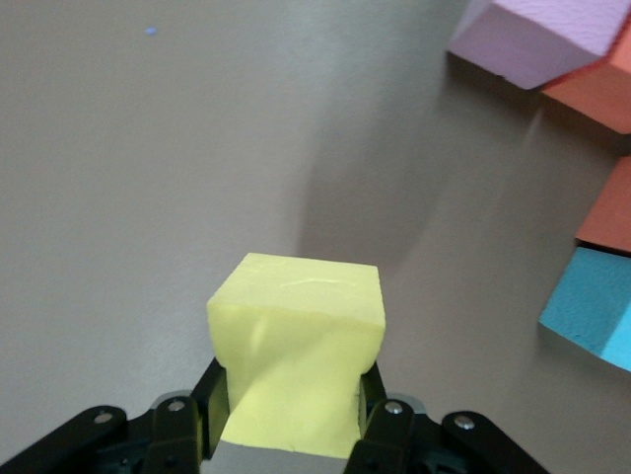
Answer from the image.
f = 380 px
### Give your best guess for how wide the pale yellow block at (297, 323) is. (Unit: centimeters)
Approximately 5.7 cm.

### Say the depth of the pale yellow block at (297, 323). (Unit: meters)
Approximately 0.130 m.

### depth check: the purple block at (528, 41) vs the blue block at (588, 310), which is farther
The blue block.

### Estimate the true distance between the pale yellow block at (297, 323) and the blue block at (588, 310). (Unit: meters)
Approximately 0.199 m.

